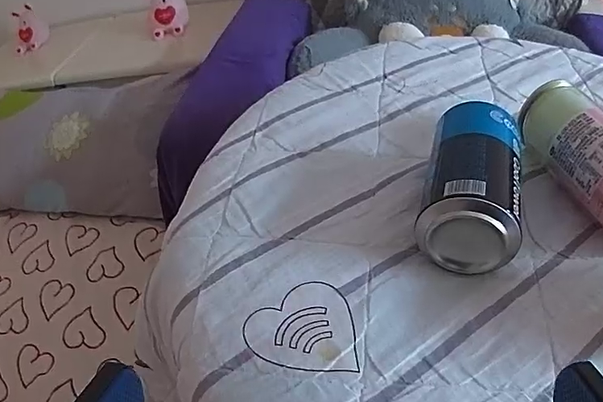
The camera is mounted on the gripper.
Operator: is the blue Cool Towel can at pixel <469, 221> too wide for a gripper opening of 0.14 m?
Robot: No
Operator: which way must the blue Cool Towel can at pixel <469, 221> travel sideways to end up centred in the photo?
Robot: Left
